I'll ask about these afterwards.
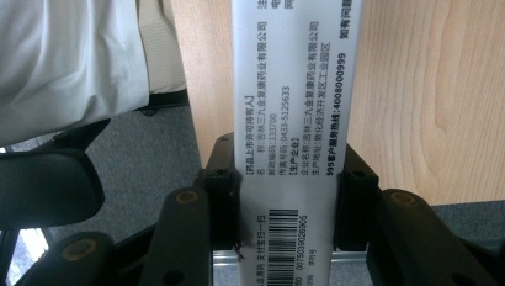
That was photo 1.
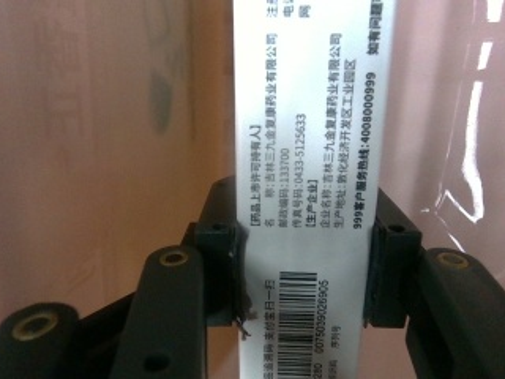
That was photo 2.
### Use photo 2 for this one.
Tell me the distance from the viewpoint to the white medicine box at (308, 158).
It's about 7.1 centimeters away.

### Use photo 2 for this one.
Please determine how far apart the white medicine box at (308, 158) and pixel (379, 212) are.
Looks like 2.6 centimeters.

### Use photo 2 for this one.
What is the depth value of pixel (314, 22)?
Estimated at 6.4 centimeters.

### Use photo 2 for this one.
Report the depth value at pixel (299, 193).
Looks like 7.4 centimeters.

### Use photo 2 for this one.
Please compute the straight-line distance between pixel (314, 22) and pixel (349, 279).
Approximately 5.5 centimeters.

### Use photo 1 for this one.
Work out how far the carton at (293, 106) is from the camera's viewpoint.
Around 7.0 centimeters.

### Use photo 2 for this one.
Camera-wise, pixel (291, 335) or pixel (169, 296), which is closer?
Closer: pixel (169, 296)

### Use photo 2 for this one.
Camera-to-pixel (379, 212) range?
8.3 centimeters from the camera.

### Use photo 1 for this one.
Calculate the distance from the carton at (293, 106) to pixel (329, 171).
It's about 2.2 centimeters.

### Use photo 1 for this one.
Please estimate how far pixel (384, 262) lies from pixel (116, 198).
Straight line: 111.7 centimeters.

